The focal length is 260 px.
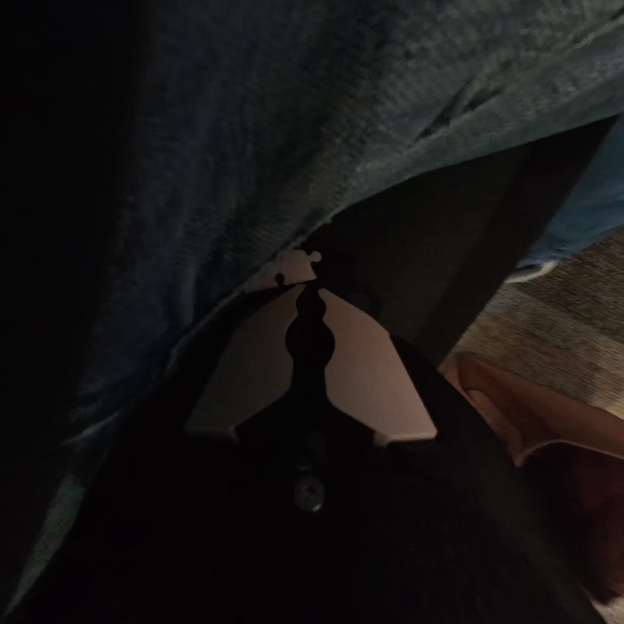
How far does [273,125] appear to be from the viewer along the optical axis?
0.033 m

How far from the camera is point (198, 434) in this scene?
0.063 m

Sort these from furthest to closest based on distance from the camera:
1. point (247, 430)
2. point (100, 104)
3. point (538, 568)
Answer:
point (247, 430) > point (538, 568) > point (100, 104)

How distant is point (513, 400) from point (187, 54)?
2.225 ft

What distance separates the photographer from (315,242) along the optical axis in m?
0.134

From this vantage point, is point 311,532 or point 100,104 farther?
point 311,532

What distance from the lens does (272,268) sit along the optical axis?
0.130 metres

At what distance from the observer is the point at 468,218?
0.134m

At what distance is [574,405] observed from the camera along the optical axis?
0.575 meters

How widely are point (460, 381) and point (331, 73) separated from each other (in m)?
0.677

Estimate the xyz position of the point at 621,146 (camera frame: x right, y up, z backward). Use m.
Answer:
(0.212, 0.113, -0.179)

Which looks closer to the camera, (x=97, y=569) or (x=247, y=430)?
(x=97, y=569)

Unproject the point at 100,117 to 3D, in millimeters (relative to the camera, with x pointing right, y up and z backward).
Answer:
(-19, 17, -23)

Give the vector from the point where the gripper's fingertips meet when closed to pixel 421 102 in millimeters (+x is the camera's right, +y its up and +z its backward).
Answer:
(16, 20, 105)

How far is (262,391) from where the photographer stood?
73 mm

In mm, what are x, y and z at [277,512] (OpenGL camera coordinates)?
(-6, -36, -47)

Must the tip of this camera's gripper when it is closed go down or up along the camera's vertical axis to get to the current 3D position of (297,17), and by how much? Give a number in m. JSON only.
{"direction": "up", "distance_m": 0.018}

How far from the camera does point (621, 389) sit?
0.651 m

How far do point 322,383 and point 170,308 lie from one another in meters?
0.044

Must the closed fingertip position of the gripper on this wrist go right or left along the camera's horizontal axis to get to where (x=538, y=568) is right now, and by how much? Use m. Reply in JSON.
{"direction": "right", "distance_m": 0.038}

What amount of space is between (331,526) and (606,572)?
839mm

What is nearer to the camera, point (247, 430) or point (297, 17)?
point (297, 17)

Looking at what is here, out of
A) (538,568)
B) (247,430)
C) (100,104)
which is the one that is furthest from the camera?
(247,430)

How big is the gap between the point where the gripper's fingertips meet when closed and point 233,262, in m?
0.093

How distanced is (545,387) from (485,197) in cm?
76.9

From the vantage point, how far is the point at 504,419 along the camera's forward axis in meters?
0.512

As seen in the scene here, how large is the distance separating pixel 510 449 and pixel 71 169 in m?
0.648
